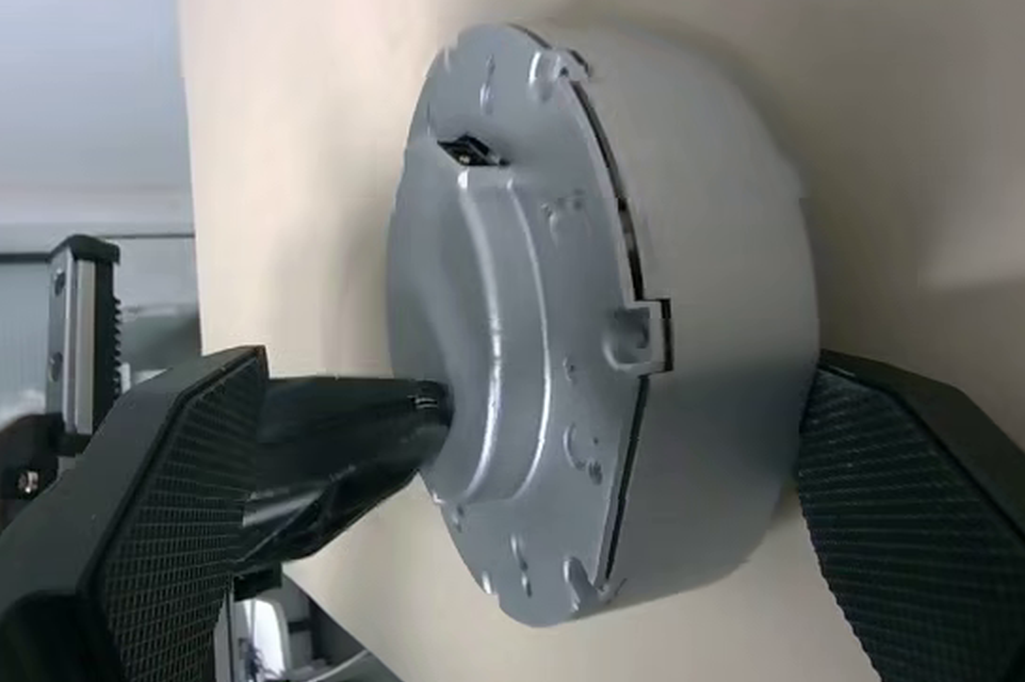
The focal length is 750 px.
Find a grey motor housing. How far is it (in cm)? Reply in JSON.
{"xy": [601, 274], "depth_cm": 7.9}
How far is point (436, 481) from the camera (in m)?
0.131
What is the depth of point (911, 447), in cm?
7.0
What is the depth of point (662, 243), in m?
0.079
